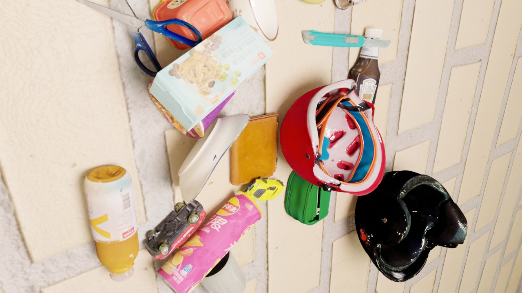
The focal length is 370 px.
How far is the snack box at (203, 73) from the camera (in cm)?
51.3
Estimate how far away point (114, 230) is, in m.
0.550
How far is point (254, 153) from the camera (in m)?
0.711
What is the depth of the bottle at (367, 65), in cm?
83.6
